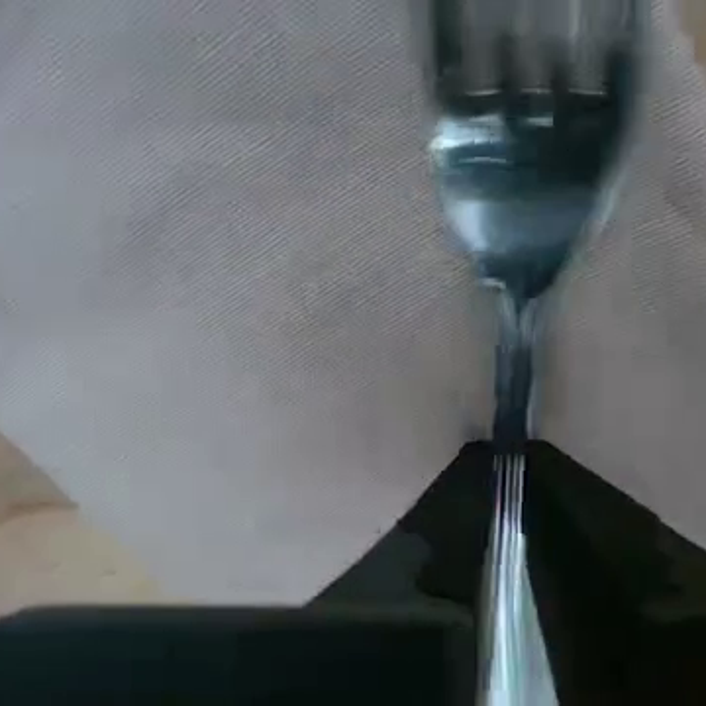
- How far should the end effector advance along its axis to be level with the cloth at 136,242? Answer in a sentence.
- The forward offset of the cloth at 136,242 from the gripper's fingertips along the gripper's pointing direction is 1.2 centimeters.
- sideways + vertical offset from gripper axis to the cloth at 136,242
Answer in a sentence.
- To center the cloth at 136,242 on the tool axis, the gripper moves 6.3 centimeters to the left and 3.7 centimeters up.
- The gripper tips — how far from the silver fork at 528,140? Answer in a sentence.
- Measured from the fingertips, the silver fork at 528,140 is 5.4 centimeters away.
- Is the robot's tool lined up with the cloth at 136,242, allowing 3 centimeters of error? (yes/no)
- No.
